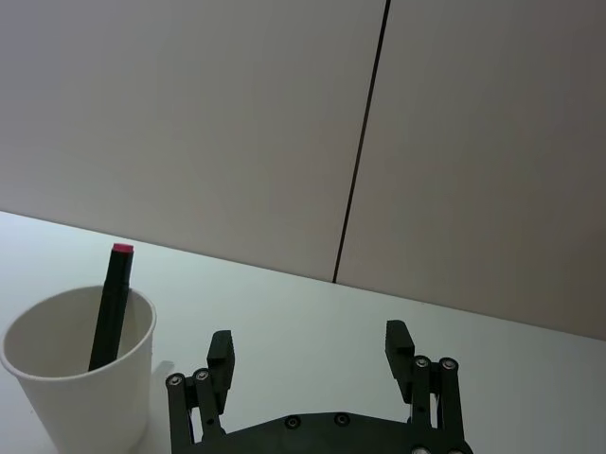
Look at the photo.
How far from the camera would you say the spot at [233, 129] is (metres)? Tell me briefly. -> The spot at [233, 129] has a depth from the camera of 0.500m.
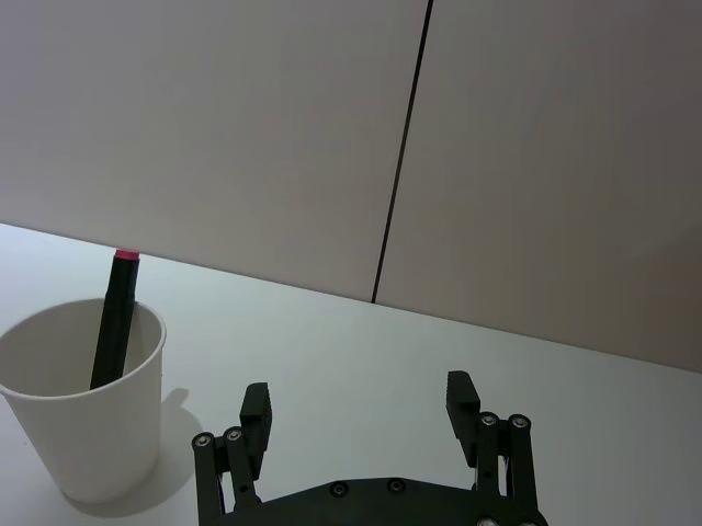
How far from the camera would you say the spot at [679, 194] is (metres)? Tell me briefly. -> The spot at [679, 194] has a depth from the camera of 0.466m.
